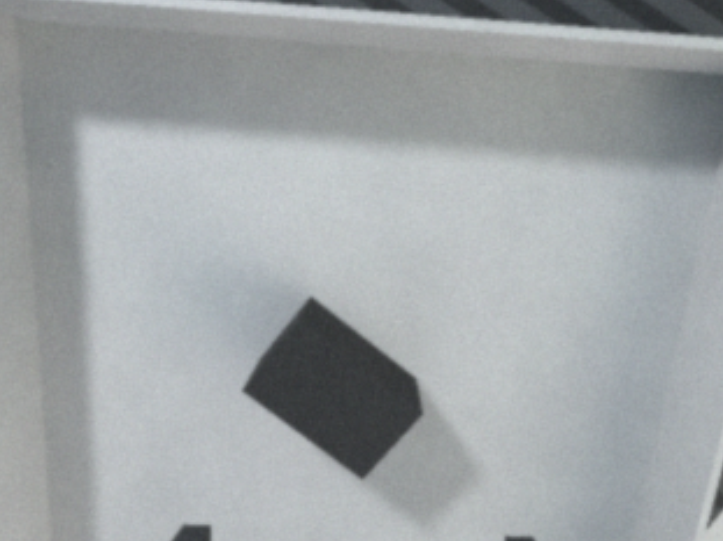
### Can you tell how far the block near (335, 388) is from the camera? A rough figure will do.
195 mm

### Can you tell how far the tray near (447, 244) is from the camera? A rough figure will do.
219 mm

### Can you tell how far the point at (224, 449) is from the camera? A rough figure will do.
236 mm

